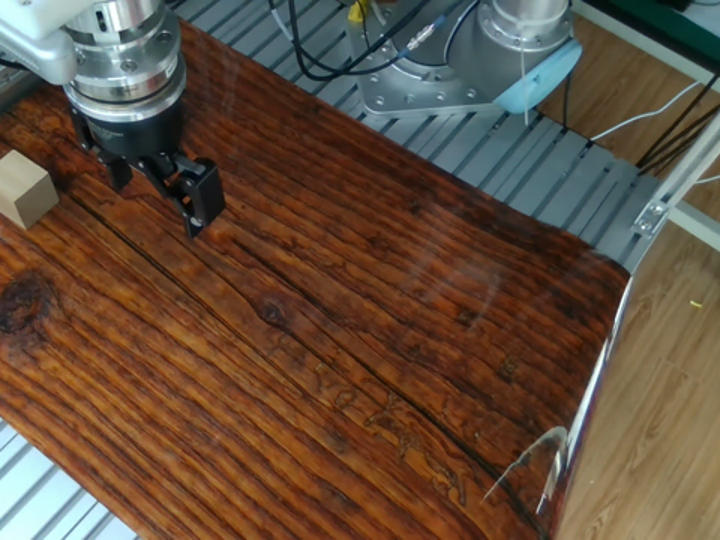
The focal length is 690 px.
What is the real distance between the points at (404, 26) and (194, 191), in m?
0.55
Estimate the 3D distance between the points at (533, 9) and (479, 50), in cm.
10.3
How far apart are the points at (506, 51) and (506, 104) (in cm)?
8.0
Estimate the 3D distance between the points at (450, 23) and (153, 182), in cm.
52.5
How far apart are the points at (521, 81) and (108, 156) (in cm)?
53.6
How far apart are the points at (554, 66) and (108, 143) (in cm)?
57.8
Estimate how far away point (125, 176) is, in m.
0.65
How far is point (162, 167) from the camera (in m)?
0.55
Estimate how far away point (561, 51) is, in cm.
83.8
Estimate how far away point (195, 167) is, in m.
0.54
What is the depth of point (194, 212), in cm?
57.5
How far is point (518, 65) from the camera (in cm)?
85.1
